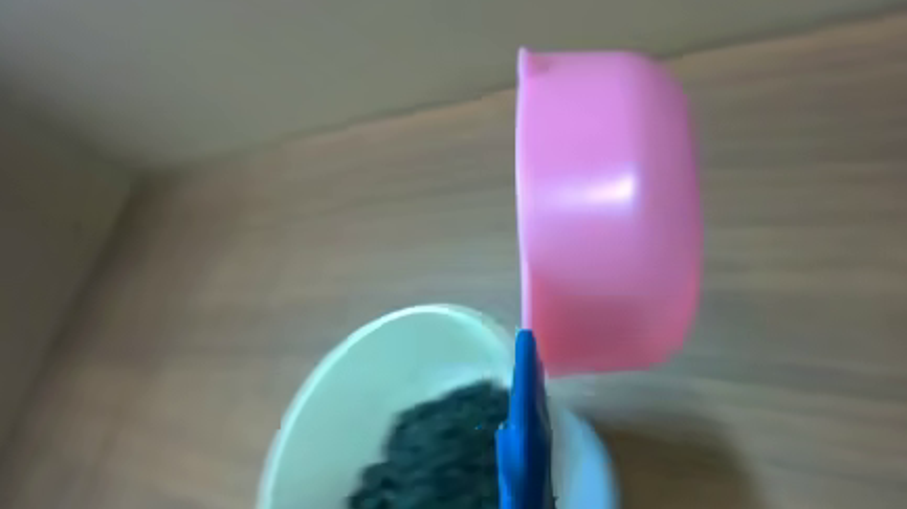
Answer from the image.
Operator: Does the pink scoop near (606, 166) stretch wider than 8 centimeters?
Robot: no
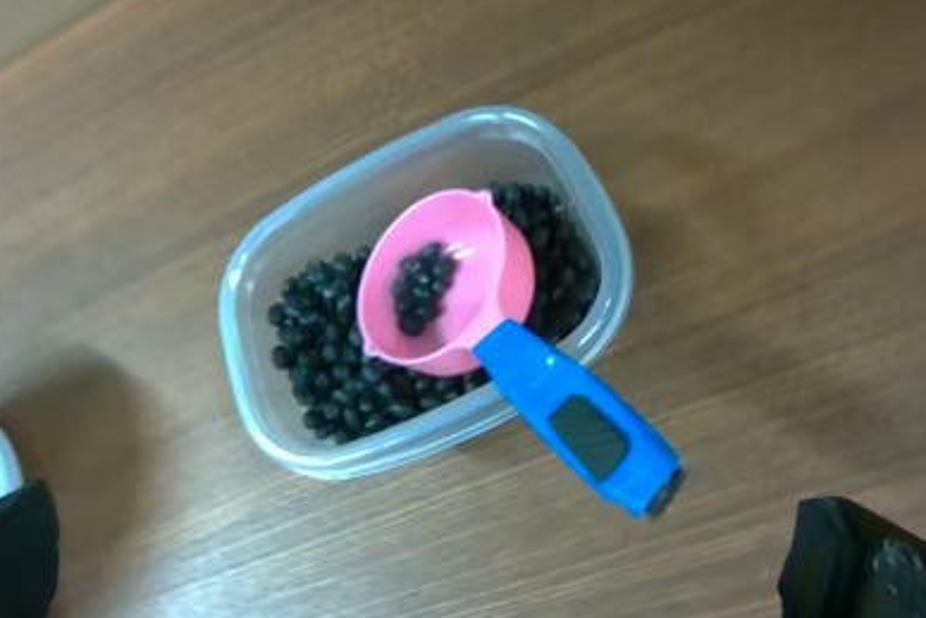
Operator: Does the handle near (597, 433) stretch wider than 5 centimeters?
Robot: no
